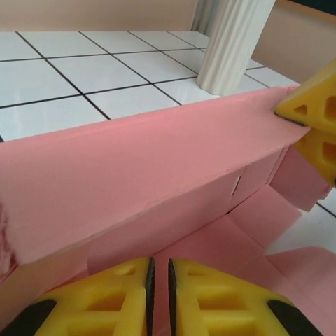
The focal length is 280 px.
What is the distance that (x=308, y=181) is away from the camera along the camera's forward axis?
22.0 centimetres

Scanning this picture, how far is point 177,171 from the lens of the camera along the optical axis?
0.078 m

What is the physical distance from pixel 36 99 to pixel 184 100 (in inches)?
6.78

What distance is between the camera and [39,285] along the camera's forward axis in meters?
0.062

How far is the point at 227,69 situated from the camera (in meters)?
0.358

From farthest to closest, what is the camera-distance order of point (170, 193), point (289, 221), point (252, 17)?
point (252, 17), point (289, 221), point (170, 193)

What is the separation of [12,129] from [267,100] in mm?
205

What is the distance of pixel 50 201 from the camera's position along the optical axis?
6.2 cm

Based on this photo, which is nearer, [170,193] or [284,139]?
[170,193]

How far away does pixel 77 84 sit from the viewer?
31.6 centimetres

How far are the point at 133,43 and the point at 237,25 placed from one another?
20.7cm

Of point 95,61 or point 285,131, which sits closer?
point 285,131

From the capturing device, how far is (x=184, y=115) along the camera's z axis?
0.105m

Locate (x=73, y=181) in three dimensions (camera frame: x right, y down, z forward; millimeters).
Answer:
(-24, 3, 68)

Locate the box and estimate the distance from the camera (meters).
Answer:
(131, 176), 0.073 meters

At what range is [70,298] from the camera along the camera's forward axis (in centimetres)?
6.3

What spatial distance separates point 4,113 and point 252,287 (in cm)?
25.5

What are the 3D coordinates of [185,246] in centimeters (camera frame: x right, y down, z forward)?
(1.1, 5.0, 17.9)
